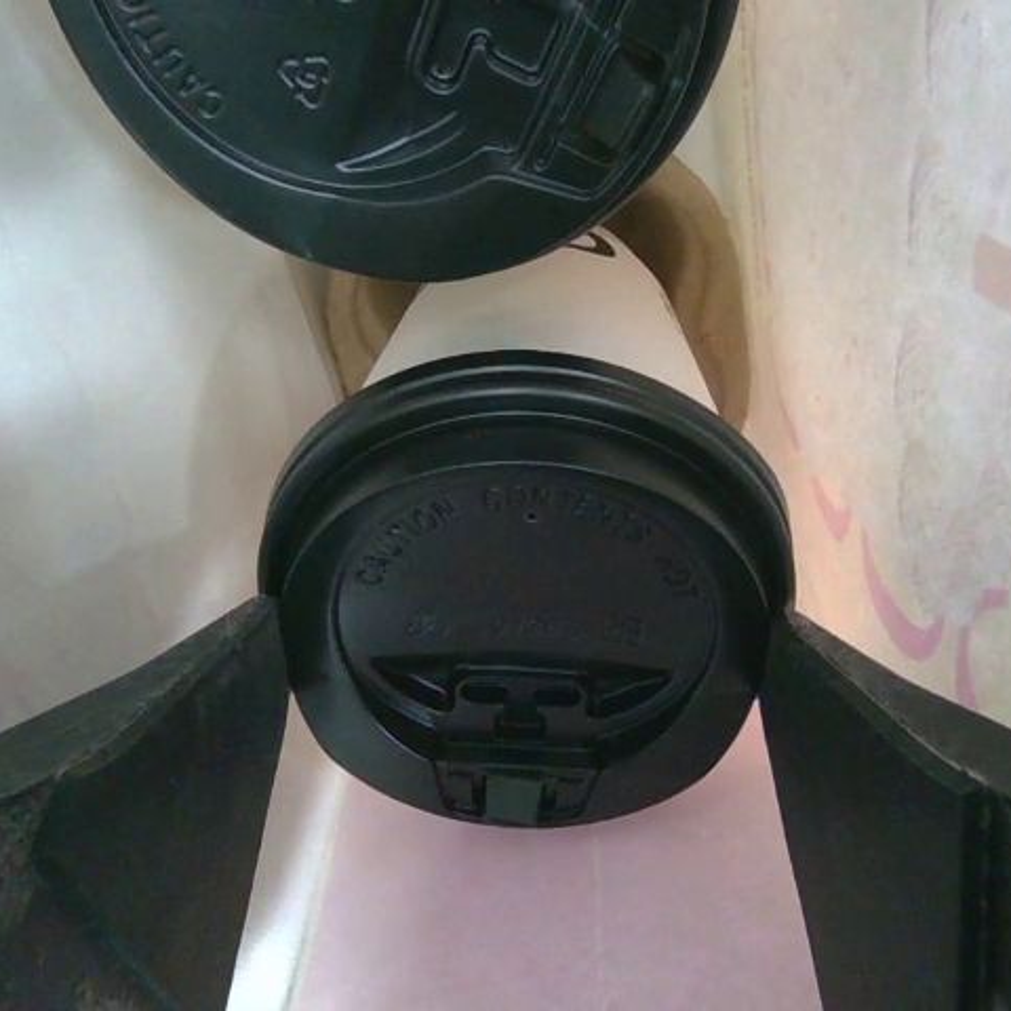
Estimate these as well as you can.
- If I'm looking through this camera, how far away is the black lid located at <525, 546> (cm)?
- 12.6 centimeters
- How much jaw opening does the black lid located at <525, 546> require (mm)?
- 75 millimeters
